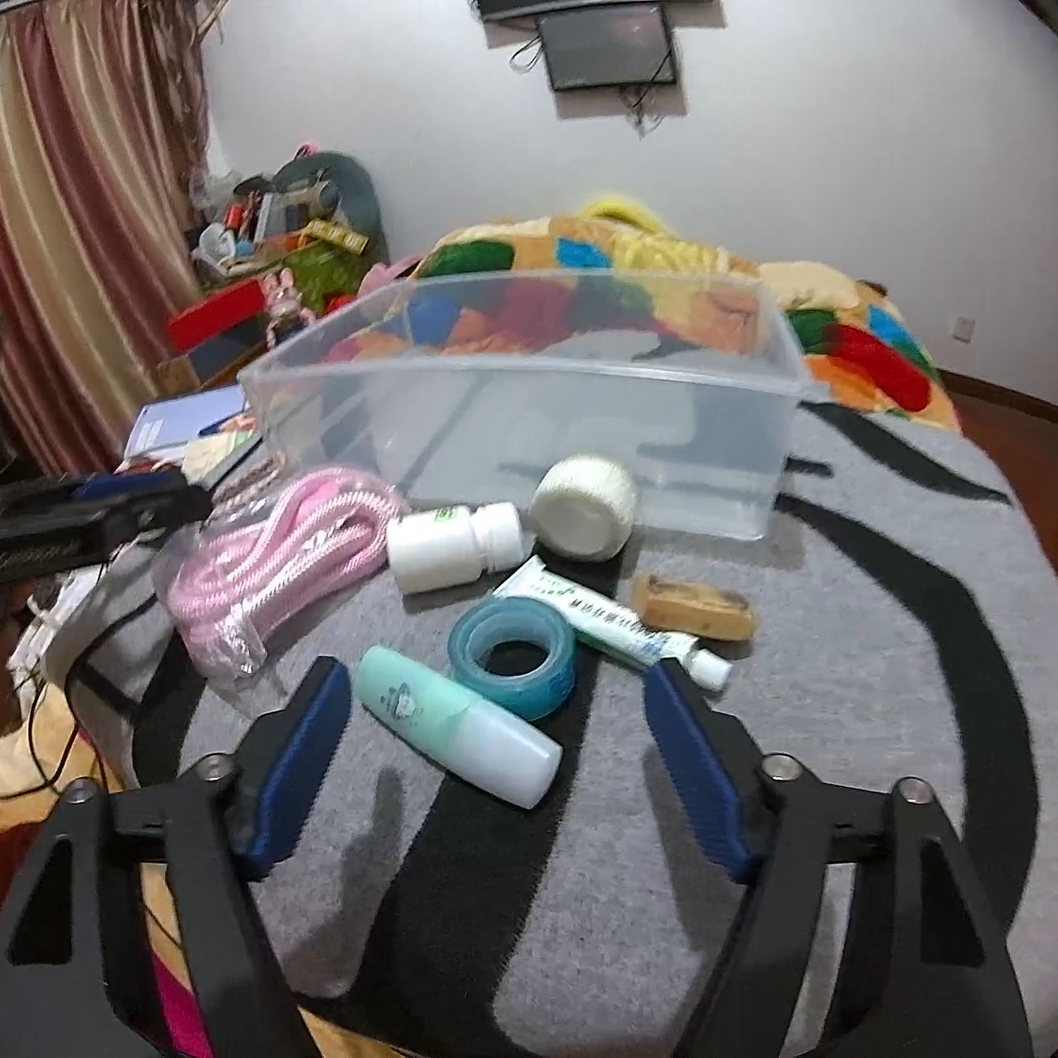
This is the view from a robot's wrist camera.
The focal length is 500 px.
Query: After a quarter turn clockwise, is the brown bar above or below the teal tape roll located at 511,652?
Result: below
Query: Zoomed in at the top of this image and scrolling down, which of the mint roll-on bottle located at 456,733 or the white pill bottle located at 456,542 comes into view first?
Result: the white pill bottle
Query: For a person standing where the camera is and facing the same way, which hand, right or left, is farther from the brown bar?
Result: left
